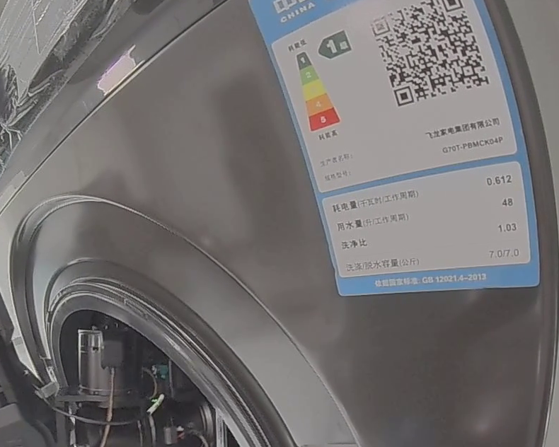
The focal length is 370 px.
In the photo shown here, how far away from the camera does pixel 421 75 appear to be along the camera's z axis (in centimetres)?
10.9

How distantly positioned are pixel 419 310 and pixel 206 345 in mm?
126

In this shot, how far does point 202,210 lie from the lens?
0.164 meters

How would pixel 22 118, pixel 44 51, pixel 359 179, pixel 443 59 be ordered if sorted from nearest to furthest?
pixel 443 59 < pixel 359 179 < pixel 44 51 < pixel 22 118

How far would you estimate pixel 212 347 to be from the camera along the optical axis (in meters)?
0.200

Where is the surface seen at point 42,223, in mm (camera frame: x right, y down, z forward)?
(-183, -10, 257)

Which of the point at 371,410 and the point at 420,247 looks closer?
the point at 420,247

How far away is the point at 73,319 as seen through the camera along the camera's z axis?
0.972 feet

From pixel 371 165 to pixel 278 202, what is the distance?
0.037 metres

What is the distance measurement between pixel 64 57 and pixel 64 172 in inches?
2.91

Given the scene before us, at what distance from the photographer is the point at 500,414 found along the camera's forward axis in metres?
0.113

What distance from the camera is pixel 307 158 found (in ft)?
0.436

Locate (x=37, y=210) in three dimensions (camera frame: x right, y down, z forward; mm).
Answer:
(-182, -21, 251)

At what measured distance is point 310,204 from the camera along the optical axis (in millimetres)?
137

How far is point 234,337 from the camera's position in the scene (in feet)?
0.599

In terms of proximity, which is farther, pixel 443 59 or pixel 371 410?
pixel 371 410

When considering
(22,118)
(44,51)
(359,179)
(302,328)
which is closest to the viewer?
(359,179)

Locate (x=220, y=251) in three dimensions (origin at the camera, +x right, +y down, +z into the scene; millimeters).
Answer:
(-26, 12, 165)

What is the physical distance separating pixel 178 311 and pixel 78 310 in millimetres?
133

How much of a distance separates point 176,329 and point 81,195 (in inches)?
4.06

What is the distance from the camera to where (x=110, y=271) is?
0.233m

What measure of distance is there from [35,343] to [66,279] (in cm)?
19.0

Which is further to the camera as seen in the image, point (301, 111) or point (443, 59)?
point (301, 111)
